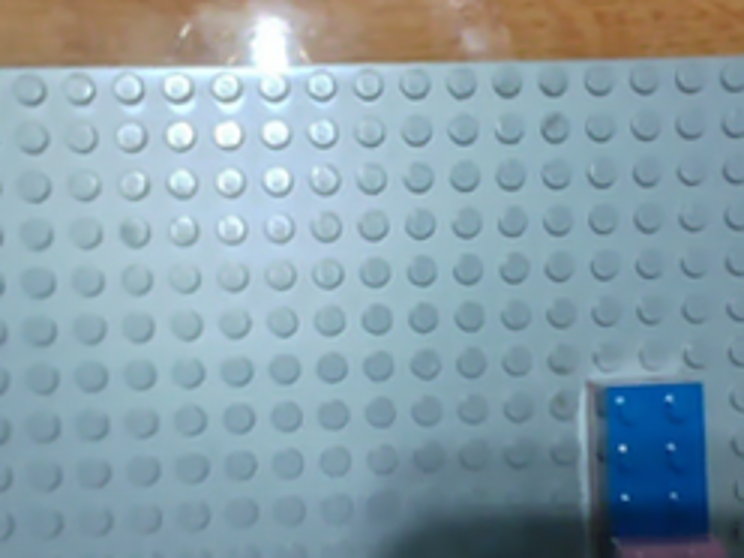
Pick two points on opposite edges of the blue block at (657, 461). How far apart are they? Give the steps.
True size ≈ 1.5 cm
Endpoints: (606, 464), (702, 459)
Size in the image = sqrt((702 - 606)^2 + (464 - 459)^2) = 96 px
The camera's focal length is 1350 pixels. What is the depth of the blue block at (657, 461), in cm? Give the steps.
Depth = focal length * true size / size in the image = 1350 * 1.5 / 96 = 21.1 cm
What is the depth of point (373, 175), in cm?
23.1
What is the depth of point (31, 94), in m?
0.226
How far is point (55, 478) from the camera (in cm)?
22.6
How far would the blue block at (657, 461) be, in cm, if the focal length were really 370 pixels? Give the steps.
Depth = focal length * true size / size in the image = 370 * 1.5 / 96 = 5.8 cm
